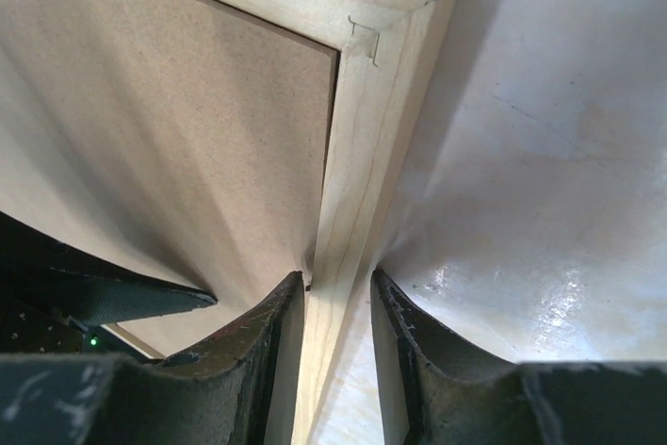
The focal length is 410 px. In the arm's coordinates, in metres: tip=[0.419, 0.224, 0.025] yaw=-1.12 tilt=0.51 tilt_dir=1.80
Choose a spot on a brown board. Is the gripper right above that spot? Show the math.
Brown board: pixel (141, 103)
Spot straight below the gripper: (338, 277)
Error right in the image ≈ -0.073 m
Error up in the image ≈ 0.052 m
Image right, in the arm's axes = (cos(yaw), sin(yaw)) = (cos(-1.12), sin(-1.12)) = (0.436, -0.900)
Image up, in the arm's axes = (-sin(yaw), cos(yaw)) = (0.900, 0.436)
Move = error right × image right + error up × image up = -0.073 × (0.436, -0.900) + 0.052 × (0.900, 0.436) = (0.015, 0.088) m
Target = tip + move = (0.419, 0.224) + (0.015, 0.088) = (0.434, 0.312) m
Distance to move = √(0.015² + 0.088²) = 0.089 m
Lined up (within 0.02 m)? 0.089 ≥ 0.02, so no
